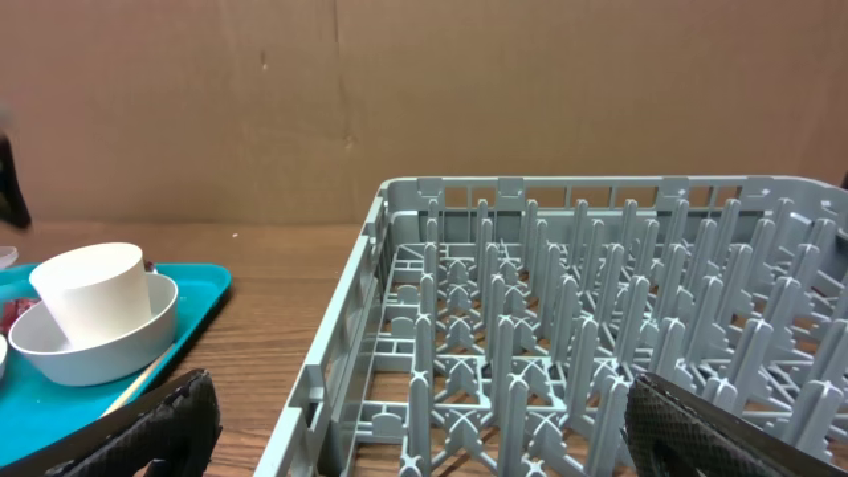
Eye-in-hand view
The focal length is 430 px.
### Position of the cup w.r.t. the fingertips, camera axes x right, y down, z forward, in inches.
-10.0, 0.0, 9.2

